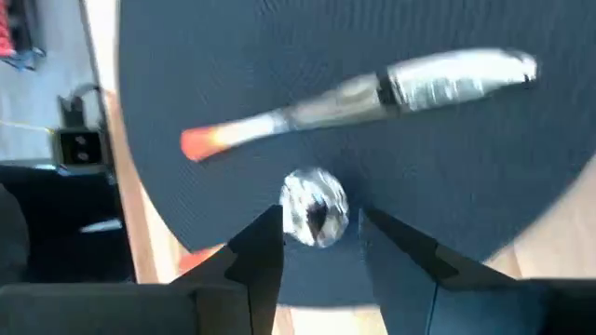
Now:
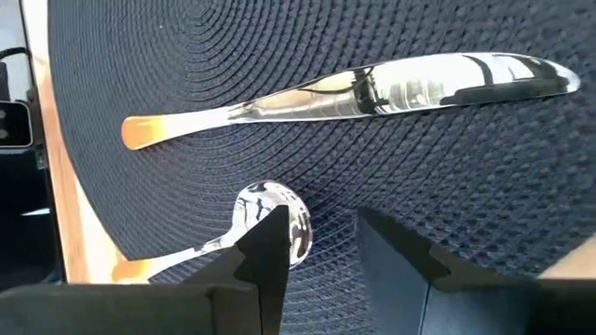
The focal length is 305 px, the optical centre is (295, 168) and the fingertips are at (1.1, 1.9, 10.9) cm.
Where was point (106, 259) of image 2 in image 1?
[170, 255]
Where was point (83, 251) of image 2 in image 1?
[151, 252]
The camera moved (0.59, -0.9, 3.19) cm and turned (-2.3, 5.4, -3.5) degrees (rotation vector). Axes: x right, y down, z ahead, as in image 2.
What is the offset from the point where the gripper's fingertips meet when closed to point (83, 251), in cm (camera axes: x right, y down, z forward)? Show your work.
Same point in image 1: (151, 252)
Lens distortion: small
Without the rotation = (151, 252) rotated by (2.3, -5.4, 3.5) degrees = (111, 233)
Parallax in x = 111 - 83 = 28 px
Pixels from centre = 111 - 295 = -184 px
Depth = (focal length × move right - pixels from centre × move ahead) / parallax = (305 × 0.59 - (-184) × 3.19) / 28 = (179.95 - (-586.96)) / 28 = 766.91 / 28 = 27.4 cm
Right of the camera ≈ -19.4 cm
Down from the camera ≈ 7.6 cm
From the fingertips = (right, down, depth) - fingertips = (-19.4, 7.6, 27.4) - (1.1, 1.9, 10.9) = (-20.5, 5.7, 16.5) cm
Between the fingers? no
